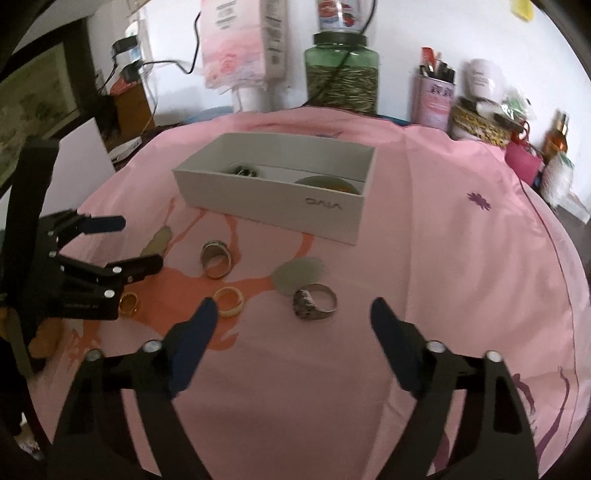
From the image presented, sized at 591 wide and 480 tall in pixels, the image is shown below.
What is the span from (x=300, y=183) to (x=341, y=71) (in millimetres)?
198

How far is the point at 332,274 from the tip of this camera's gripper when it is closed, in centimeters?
4.1

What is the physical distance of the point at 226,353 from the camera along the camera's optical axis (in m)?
0.123

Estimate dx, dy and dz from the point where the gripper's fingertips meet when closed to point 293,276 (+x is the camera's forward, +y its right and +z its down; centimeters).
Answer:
(3.0, -0.1, -1.2)

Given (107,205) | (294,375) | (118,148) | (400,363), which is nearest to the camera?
(400,363)

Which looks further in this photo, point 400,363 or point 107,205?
point 107,205

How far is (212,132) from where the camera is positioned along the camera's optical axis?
36.1 cm

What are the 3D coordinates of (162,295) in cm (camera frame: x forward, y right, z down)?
(15.4, -10.3, 4.3)

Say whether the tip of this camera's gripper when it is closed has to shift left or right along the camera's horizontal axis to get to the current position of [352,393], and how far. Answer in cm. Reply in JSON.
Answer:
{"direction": "right", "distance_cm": 3.1}

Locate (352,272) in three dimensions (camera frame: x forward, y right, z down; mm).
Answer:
(157, 42, 22)

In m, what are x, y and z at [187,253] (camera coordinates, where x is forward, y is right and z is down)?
(0.182, -0.093, 0.011)

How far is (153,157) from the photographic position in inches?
13.37

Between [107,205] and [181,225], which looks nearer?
[181,225]

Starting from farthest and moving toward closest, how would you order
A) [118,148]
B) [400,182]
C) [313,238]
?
[118,148]
[400,182]
[313,238]

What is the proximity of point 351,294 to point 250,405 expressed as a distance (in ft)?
0.313

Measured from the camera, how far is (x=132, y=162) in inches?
13.16

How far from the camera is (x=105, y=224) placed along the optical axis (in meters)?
0.178

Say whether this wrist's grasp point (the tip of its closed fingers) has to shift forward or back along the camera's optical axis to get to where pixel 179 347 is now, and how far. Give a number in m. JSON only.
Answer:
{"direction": "back", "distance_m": 0.065}

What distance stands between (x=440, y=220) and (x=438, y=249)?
4.0 cm

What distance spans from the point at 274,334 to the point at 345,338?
0.141 feet

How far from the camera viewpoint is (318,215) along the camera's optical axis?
16.7 centimetres

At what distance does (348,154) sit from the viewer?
0.704 feet

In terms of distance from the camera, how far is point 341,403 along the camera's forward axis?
0.320 feet

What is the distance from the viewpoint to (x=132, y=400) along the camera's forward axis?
0.095 metres

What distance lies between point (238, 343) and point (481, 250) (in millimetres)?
215

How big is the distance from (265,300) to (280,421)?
0.080 meters

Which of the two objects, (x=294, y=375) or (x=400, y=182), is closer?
(x=294, y=375)
